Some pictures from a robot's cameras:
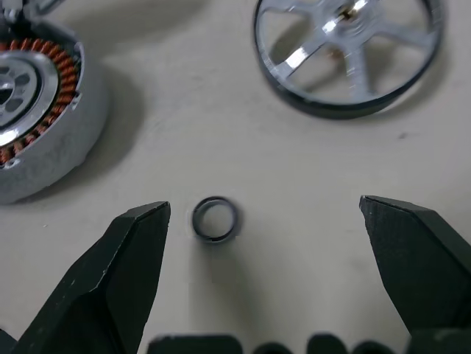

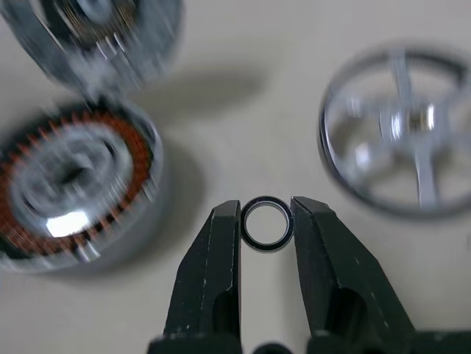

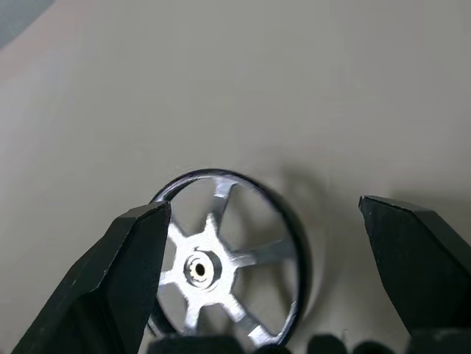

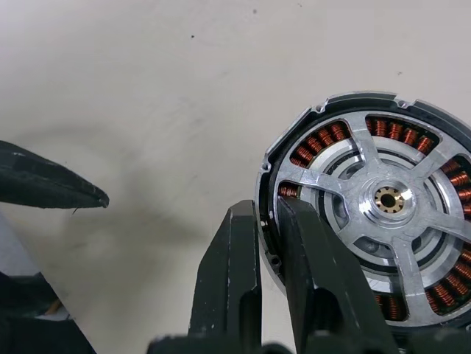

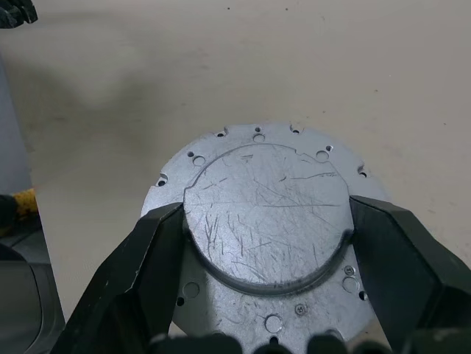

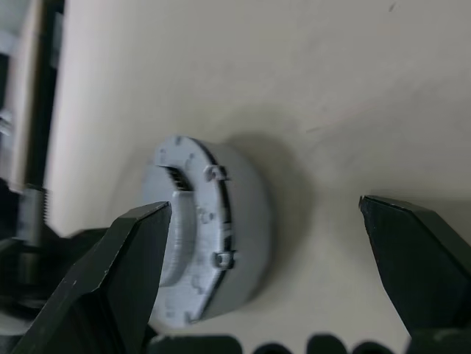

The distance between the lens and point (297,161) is 0.122 m.
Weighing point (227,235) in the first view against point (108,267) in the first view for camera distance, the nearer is point (108,267) in the first view.
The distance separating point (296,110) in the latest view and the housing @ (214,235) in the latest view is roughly 0.063 m.
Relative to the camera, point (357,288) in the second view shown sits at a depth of 0.060 m.
